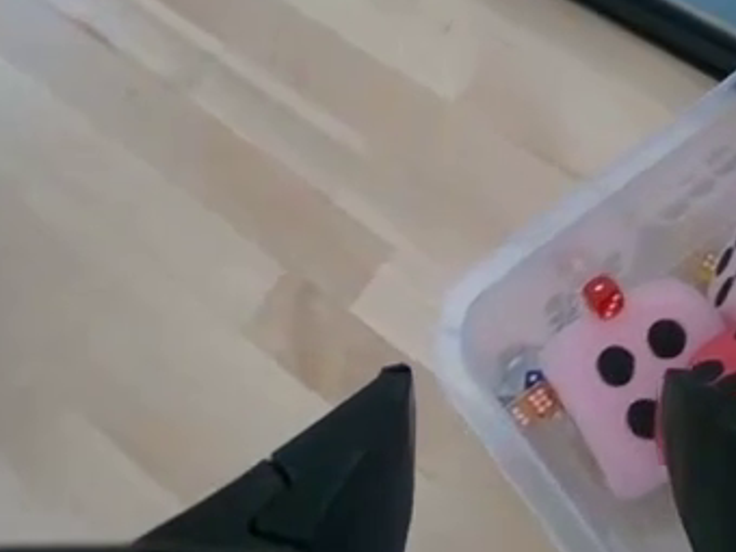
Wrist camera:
Is the distance from the camera to the surface at <598, 527> smaller than the distance from the camera to the surface at <152, 135>?
Answer:
Yes
What's the camera's distance to the surface at <572, 146>? Reply in plain English.
Answer:
I'd estimate 409 millimetres.
Find the distance between the surface at <284, 529> and the camera. Reply in plain English.
Answer:
I'd estimate 63 millimetres.
Give me the range from the camera to the surface at <399, 250>. Reply in plain English.
Answer:
419 millimetres, roughly.
Say how far the surface at <598, 527> is from the surface at <572, 146>. Reply in plain English.
Answer:
Estimated: 217 millimetres.
Is the surface at <527, 139> more than 970 millimetres from where the picture was taken?
Answer:
No
What's the range from the camera to the surface at <403, 37>? Reply in plain English.
Answer:
458 millimetres from the camera.
